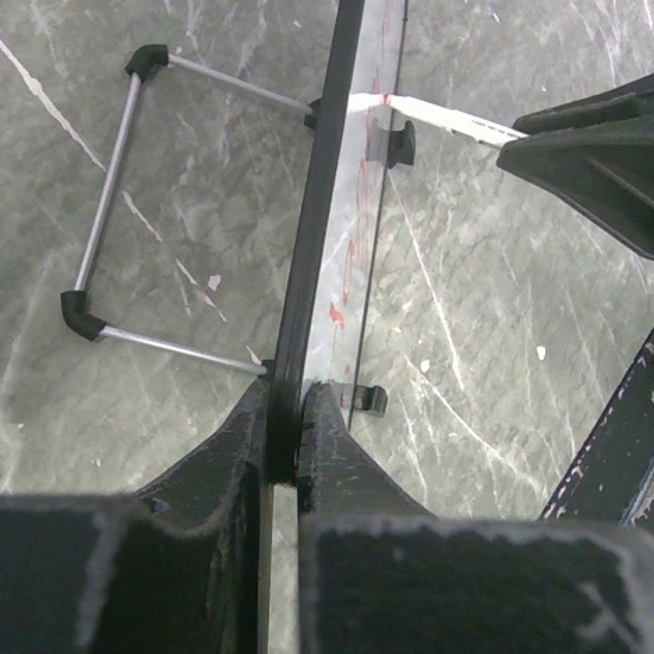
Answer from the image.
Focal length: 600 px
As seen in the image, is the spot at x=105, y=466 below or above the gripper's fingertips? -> below
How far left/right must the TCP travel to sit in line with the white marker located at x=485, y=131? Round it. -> 0.08 meters right
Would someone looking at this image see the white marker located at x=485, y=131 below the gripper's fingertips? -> no
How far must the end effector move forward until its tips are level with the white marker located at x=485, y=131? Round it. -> 0.15 meters
